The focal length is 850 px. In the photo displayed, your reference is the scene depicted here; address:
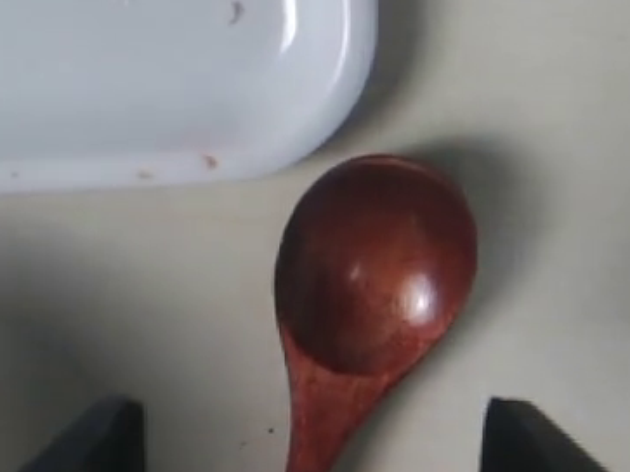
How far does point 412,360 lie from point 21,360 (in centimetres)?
9.4

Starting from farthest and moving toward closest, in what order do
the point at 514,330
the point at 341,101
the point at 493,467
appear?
the point at 514,330
the point at 341,101
the point at 493,467

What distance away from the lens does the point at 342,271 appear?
164mm

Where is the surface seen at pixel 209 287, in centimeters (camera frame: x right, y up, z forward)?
(-2.4, -1.1, 19.0)

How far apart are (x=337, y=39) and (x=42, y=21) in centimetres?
6.1

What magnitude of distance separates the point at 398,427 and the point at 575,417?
3.9 centimetres

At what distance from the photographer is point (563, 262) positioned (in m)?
0.180

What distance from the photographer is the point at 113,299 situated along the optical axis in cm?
19.4

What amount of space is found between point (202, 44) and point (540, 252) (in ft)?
0.270

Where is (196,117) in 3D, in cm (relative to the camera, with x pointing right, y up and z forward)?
(-2.4, 2.4, 17.4)

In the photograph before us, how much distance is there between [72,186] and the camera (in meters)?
0.178

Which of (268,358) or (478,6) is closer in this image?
(478,6)

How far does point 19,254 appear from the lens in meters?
0.193

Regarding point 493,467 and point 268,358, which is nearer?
point 493,467

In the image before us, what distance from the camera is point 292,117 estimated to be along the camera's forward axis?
0.552 ft

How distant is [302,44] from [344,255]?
42 mm

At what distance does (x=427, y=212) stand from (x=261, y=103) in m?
0.040

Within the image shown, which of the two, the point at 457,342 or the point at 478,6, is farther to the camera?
the point at 457,342

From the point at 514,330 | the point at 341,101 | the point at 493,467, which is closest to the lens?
the point at 493,467

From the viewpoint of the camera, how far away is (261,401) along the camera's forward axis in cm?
19.8

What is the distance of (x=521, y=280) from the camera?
7.17 inches

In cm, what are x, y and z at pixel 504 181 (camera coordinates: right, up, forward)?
(3.9, 1.1, 17.6)

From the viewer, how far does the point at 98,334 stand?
0.197m
